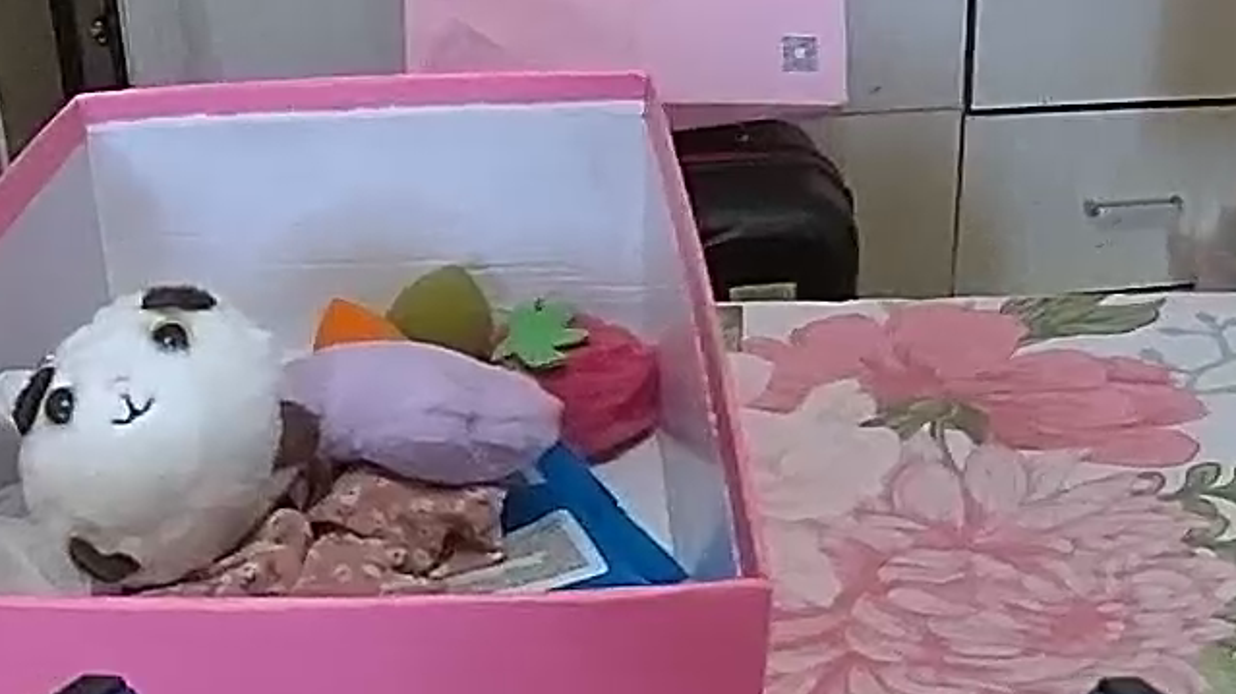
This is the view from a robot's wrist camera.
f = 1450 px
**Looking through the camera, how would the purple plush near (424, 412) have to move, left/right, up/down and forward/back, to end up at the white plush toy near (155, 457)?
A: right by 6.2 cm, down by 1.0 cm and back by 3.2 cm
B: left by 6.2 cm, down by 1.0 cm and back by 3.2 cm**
B

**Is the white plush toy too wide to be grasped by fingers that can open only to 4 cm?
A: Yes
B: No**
A

